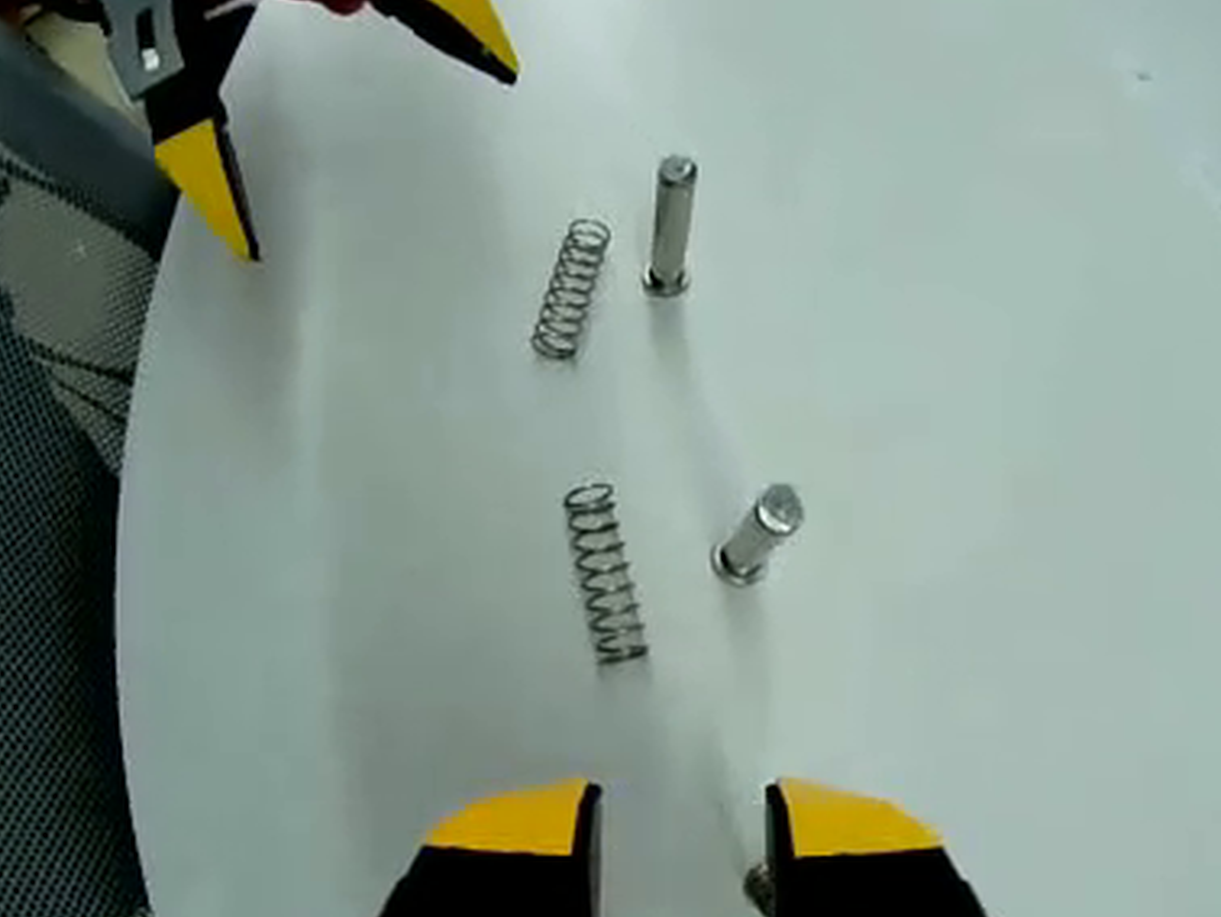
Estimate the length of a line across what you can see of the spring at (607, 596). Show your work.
Real size ≈ 5.5 cm
Endpoints: (583, 484), (622, 661)
Size in the image = sqrt((622 - 583)^2 + (661 - 484)^2) = 181 px
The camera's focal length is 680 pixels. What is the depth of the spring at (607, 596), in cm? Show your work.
Distance = focal length * real size / size in the image = 680 * 5.5 / 181 = 20.7 cm
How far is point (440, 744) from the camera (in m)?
0.179
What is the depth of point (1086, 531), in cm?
22.1
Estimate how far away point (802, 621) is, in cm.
20.2
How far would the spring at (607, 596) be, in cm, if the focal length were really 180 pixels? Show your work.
Distance = focal length * real size / size in the image = 180 * 5.5 / 181 = 5.5 cm
